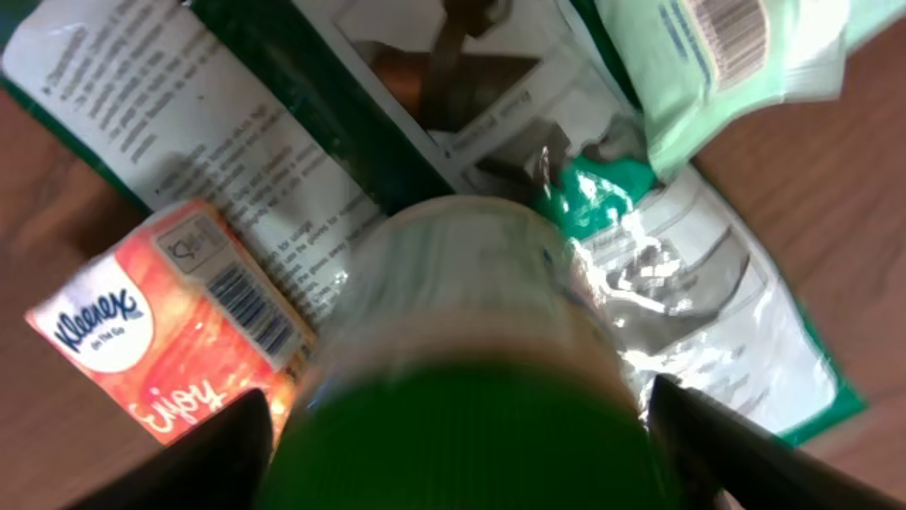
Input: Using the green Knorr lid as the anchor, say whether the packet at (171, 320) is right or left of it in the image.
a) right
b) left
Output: b
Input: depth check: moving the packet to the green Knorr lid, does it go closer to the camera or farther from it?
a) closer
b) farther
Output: a
